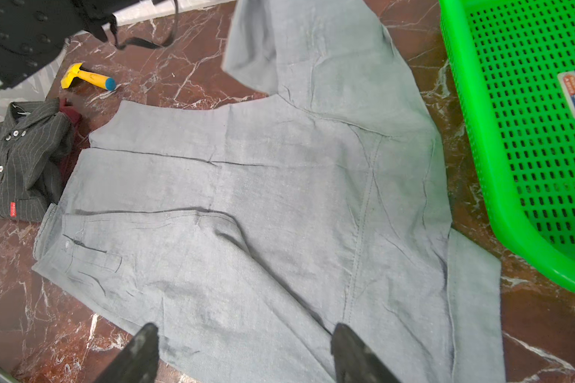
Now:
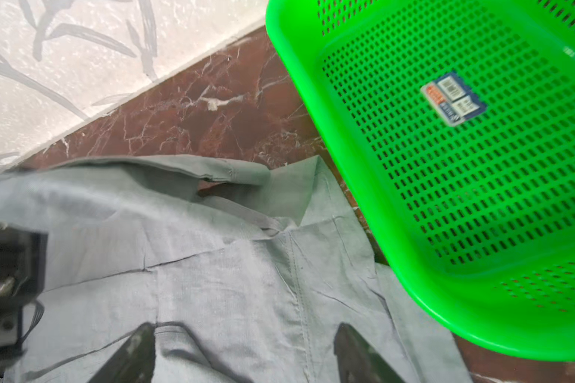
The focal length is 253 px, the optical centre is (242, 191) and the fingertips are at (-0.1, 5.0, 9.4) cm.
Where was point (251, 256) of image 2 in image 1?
[325, 182]
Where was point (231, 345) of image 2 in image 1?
[275, 250]
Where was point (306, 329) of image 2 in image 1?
[358, 258]
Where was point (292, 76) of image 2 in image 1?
[448, 14]
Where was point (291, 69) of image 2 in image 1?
[450, 6]
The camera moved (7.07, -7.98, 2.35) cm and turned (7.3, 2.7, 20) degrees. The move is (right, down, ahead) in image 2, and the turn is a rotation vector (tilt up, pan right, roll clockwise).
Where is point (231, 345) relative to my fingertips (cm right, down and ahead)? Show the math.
Match in image 1: (275, 250)
Lens distortion: small, but non-square pixels can throw off triangulation
Depth ≈ 29.6 cm
Right of the camera ≈ -1.2 cm
Down from the camera ≈ 16.9 cm
From the fingertips = (right, down, depth) - fingertips = (-1.2, 16.9, 29.6) - (-0.1, 5.0, 9.4) = (-1.1, 11.9, 20.2) cm
Between the fingers? no
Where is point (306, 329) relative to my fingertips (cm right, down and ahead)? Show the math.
Match in image 1: (358, 258)
Lens distortion: small
Corrected for the turn = (358, 258) rotated by (-7.3, -2.7, -20) degrees = (369, 248)
Disparity in y = 248 - 329 = -81 px
Pixels from centre = 248 - 191 = 57 px
Depth = (focal length × move down - pixels from centre × move ahead) / disparity = (253 × (-7.98) - 57 × 2.35) / (-81) = (-2018.94 - 133.95) / (-81) = -2152.89 / (-81) = 26.6 cm
Right of the camera ≈ 6.7 cm
Down from the camera ≈ 13.7 cm
From the fingertips = (right, down, depth) - fingertips = (6.7, 13.7, 26.6) - (-0.1, 5.0, 9.4) = (6.8, 8.7, 17.2) cm
Between the fingers? no
